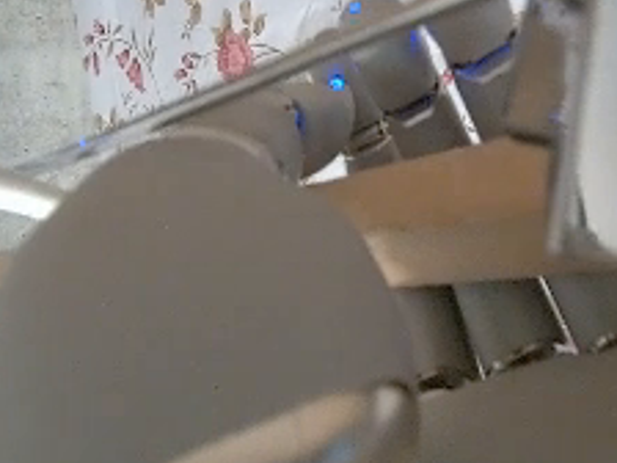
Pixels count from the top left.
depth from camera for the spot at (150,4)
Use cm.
74.2 cm
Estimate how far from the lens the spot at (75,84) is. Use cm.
88.2 cm
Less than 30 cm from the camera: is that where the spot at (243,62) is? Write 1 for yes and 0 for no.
0
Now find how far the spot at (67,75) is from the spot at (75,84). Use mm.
24 mm
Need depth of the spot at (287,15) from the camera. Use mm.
596 mm
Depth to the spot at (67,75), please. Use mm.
895 mm
